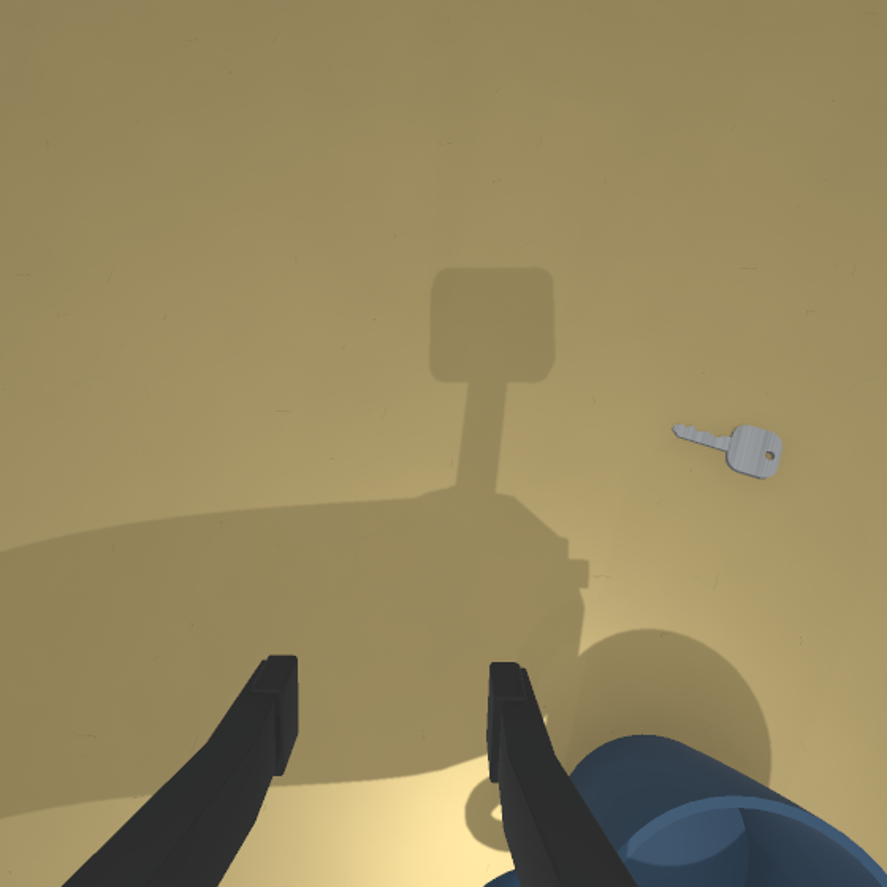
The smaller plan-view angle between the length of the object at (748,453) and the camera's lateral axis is 19°.
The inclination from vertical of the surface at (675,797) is 0°.
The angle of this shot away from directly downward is 15°.
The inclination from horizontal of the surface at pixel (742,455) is 0°.
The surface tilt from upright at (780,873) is 2°.
